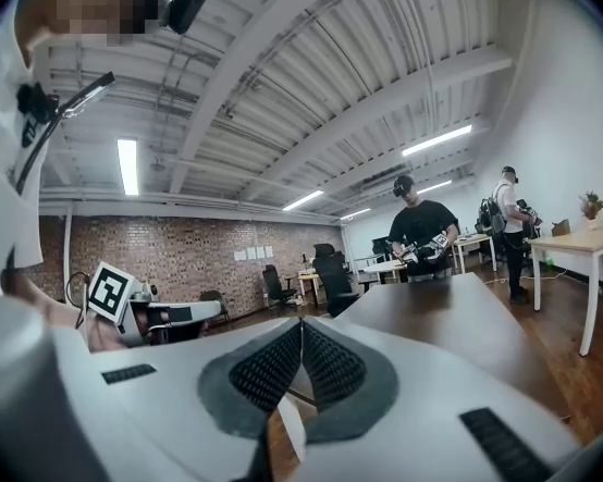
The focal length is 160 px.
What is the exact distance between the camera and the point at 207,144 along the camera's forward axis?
2.060 metres

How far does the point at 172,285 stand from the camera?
258.8 centimetres

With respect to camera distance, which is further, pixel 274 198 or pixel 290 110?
pixel 274 198

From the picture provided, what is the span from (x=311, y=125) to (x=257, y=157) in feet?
3.624

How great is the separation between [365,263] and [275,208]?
3.881 meters

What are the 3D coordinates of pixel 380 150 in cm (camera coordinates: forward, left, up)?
(302.4, -168.4, 190.9)

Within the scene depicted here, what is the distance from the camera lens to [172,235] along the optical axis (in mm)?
2771

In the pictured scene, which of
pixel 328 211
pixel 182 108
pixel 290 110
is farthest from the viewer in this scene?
pixel 328 211

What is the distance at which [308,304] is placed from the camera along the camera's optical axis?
13.117 feet

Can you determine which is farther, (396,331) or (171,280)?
(171,280)

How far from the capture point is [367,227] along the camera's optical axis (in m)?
5.963

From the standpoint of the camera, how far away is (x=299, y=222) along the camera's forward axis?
5603 mm

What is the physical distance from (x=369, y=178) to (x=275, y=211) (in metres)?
2.870

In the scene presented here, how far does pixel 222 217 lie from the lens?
3635 mm

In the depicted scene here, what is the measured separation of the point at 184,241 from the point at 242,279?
1556 mm

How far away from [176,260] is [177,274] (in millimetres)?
278

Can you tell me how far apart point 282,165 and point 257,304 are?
3.220 meters

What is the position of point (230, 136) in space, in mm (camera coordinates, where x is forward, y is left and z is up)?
(2049, 1048, 1537)

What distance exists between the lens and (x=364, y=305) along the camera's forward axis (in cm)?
95.6

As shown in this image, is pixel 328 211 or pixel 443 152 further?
pixel 328 211

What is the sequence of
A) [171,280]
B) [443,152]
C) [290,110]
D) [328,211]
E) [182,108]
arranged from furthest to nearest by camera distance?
[328,211], [443,152], [171,280], [290,110], [182,108]

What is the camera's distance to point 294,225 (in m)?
5.558

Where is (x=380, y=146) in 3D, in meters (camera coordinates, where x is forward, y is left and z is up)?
(2.875, -1.616, 1.920)
